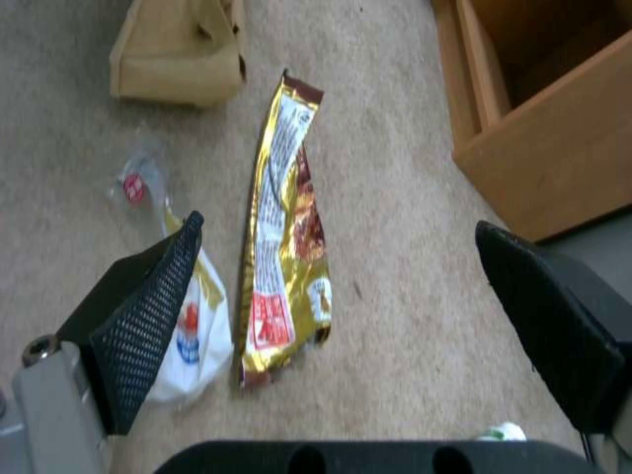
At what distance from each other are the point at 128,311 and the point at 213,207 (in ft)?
0.556

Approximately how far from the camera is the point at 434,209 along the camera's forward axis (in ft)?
1.567

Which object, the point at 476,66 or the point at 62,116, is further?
the point at 476,66

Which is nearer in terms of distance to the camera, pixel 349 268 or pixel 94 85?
pixel 94 85

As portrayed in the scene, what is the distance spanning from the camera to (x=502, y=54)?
0.807 m

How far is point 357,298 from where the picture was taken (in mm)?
320

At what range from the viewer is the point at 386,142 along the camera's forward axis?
439 millimetres

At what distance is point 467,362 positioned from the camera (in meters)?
0.420

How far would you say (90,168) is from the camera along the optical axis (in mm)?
194

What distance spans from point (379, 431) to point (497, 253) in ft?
0.744

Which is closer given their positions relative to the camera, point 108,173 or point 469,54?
point 108,173

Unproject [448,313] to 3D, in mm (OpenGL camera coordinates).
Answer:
(174, -76, -423)

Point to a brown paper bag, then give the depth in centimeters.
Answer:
[175,52], 21.1 centimeters

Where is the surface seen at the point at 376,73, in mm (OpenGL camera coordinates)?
(89, 182, -474)

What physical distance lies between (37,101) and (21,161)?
3.1 cm

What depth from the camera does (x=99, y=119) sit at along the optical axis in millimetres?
205

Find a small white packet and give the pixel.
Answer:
(194, 342)

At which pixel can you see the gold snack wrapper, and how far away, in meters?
(286, 230), 0.273 meters

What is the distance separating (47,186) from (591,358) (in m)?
0.241

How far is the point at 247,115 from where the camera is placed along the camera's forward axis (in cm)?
28.7
